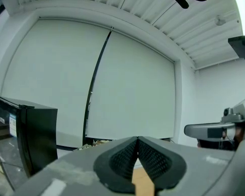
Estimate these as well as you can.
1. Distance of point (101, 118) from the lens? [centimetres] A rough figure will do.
I'd say 112 centimetres.
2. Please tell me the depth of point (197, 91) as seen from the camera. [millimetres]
That's 1745 millimetres.
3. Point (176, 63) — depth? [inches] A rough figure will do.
65 inches, roughly.
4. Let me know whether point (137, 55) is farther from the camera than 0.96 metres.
yep
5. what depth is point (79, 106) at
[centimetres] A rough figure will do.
Looks like 98 centimetres.
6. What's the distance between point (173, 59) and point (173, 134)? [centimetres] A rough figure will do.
About 194 centimetres, straight-line.
